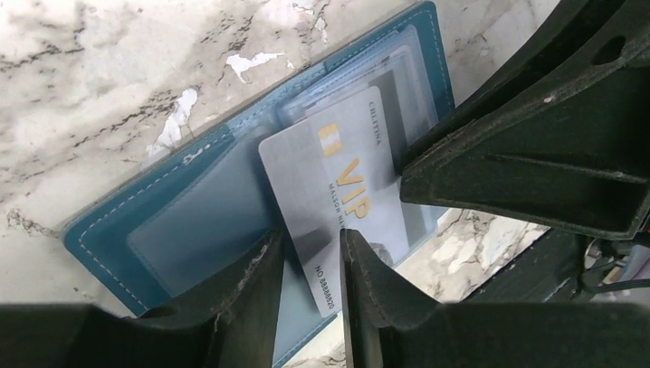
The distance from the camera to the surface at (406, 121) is 16.4 cm.
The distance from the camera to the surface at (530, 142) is 13.3 cm.
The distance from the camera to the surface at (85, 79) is 10.7 cm.
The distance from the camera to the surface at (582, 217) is 13.8 cm.
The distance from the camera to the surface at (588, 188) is 13.8 cm.
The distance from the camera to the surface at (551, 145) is 13.2 cm.
